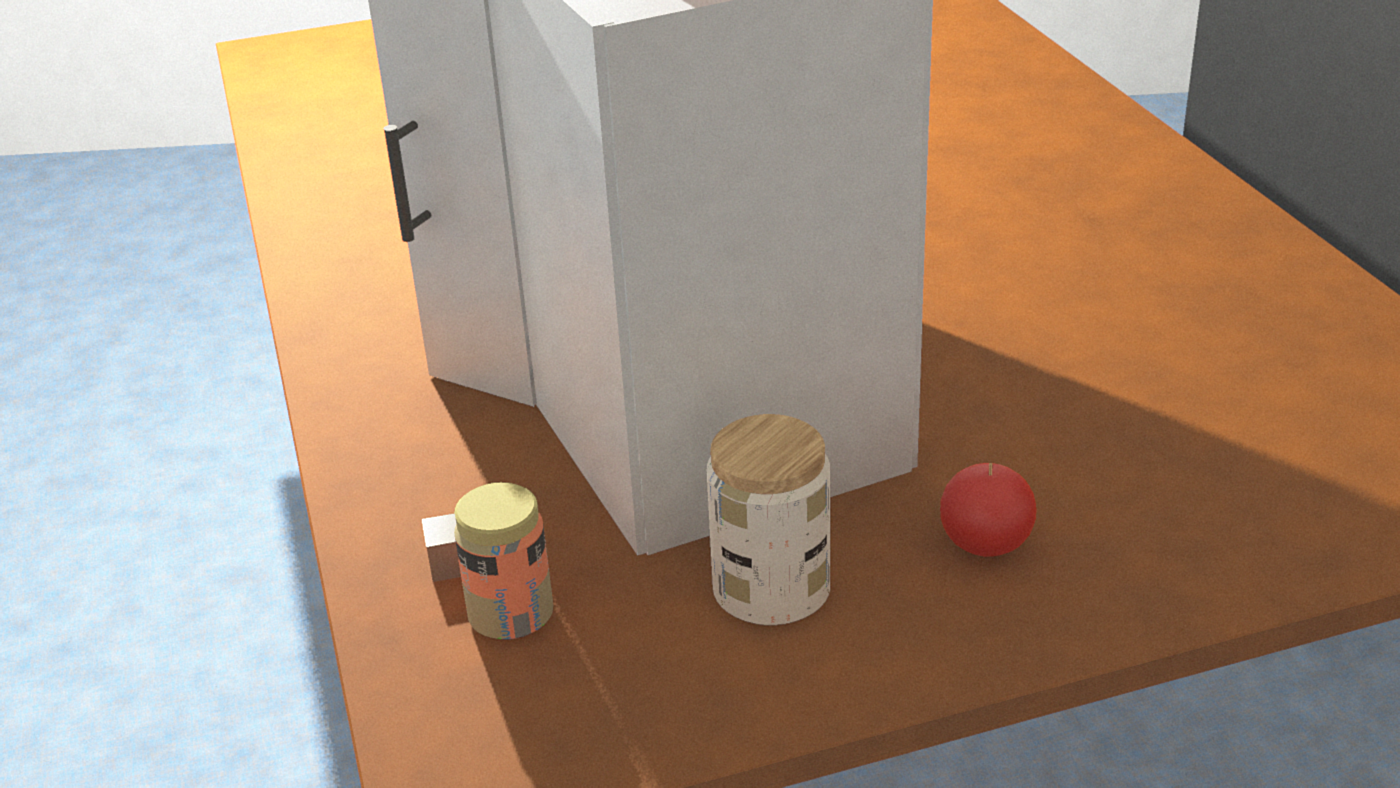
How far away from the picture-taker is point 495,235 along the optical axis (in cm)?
141.0

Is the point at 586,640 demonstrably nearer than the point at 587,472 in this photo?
Yes

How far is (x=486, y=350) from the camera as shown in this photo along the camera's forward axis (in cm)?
149.1

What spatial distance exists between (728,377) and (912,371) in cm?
16.8

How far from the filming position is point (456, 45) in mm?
1323

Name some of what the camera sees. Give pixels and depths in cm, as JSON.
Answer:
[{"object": "jar", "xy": [503, 561], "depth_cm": 119.4}]

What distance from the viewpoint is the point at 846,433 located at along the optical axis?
1342mm

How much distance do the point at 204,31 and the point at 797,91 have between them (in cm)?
297.4

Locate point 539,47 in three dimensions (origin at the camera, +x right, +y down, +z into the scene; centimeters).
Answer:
(-11.6, -25.0, 119.6)

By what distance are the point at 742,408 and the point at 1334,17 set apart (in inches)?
60.26

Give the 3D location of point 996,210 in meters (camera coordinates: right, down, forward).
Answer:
(0.317, -0.196, 1.774)

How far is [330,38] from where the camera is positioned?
7.476 ft

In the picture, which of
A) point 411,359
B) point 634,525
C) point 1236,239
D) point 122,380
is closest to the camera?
point 634,525

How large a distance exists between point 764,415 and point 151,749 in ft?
4.67

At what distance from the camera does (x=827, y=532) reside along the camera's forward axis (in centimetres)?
122.4

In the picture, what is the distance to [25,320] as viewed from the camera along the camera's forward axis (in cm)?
330.4

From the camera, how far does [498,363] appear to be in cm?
149.1

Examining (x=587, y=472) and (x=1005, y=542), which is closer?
(x=1005, y=542)
